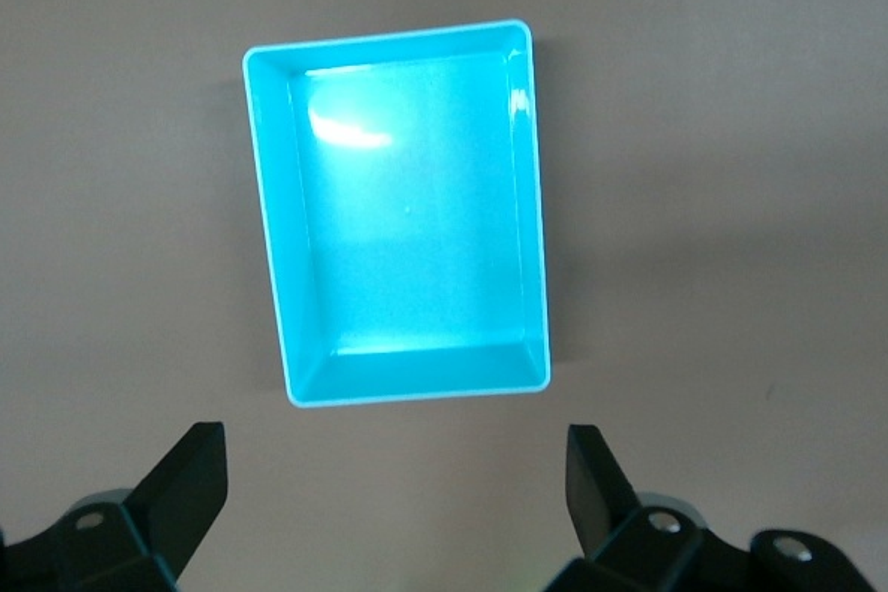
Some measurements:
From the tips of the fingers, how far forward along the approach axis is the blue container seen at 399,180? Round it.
The blue container seen at 399,180: 44 centimeters.
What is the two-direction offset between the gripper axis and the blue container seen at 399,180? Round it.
The gripper should go 2 centimeters to the left and 8 centimeters up.
